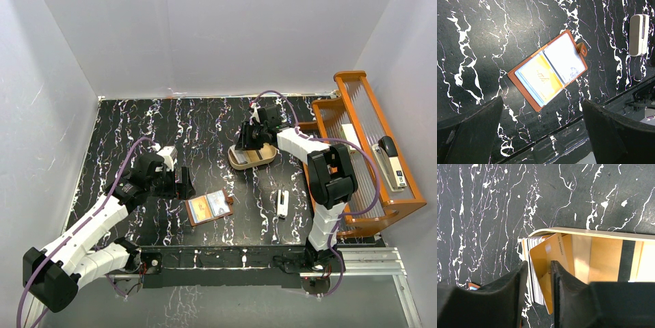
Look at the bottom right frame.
Input: Find the depth of the tan oval tray seen at <600, 231>. Tell me briefly.
Output: Around 0.162 m.
Input: Find the depth of the spot at <510, 261>. Tell me briefly.
Output: Around 0.263 m.
Input: Find the depth of the orange card seen at <549, 253>. Tell me briefly.
Output: Around 0.143 m.
Input: Find the depth of the spot at <561, 269>. Tell me briefly.
Output: Around 0.111 m.
Input: Find the depth of the spot at <514, 232>. Tell me briefly.
Output: Around 0.242 m.
Input: Find the depth of the spot at <592, 296>. Tell me briefly.
Output: Around 0.034 m.
Input: Is the distance from the camera to the spot at <467, 248> smaller than the distance from the camera to the spot at <611, 215>? Write 1 for yes and 0 for no.
Output: 0
Input: Range to the spot at <614, 255>? Answer in a sentence.
Output: I'd say 0.166 m.
